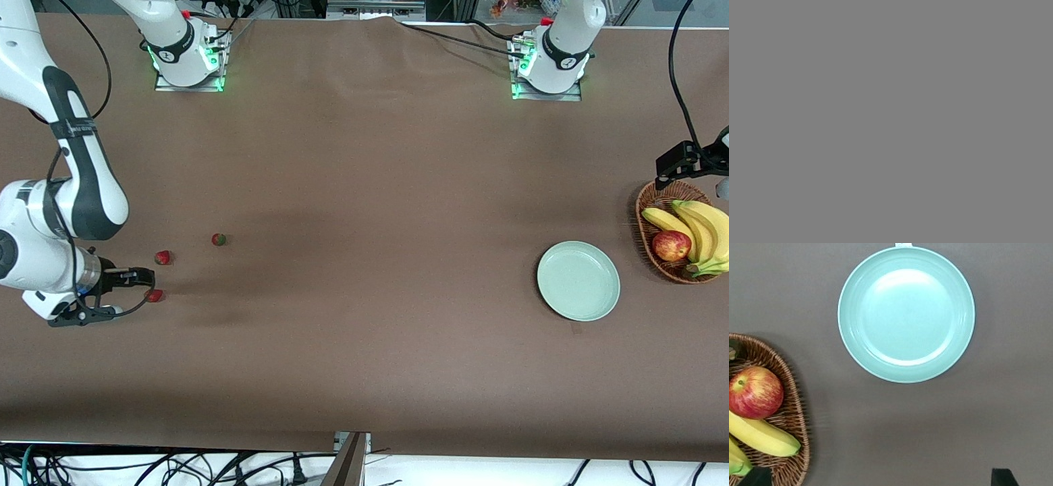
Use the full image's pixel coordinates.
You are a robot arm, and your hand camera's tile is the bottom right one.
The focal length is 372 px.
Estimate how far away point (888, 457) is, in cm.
58.1
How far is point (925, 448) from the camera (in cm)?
57.7
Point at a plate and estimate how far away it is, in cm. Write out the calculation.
Position in the image: (905, 314)
Edges: (857, 266), (955, 363)
Apparent size = √((955 - 857)² + (363 - 266)²) = 138 px
Physical size ≈ 19.8 cm
Distance = focal length · physical size / apparent size = 372 · 19.8 / 138 = 53.4 cm
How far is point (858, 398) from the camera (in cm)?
57.2
